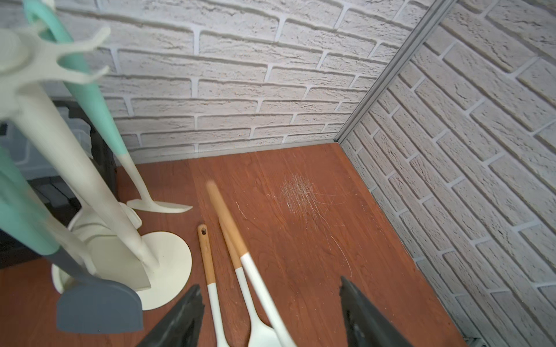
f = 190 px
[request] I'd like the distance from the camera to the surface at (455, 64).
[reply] Somewhere near 19.2 in.
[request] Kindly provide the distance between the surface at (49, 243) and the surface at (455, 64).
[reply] roughly 30.5 in
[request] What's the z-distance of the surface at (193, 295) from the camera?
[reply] It's 3.2 in away.
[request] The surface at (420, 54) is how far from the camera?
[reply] 21.6 in.
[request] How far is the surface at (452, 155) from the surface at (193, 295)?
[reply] About 26.9 in, straight-line.
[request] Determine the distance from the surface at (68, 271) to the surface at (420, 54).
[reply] That's roughly 32.0 in.
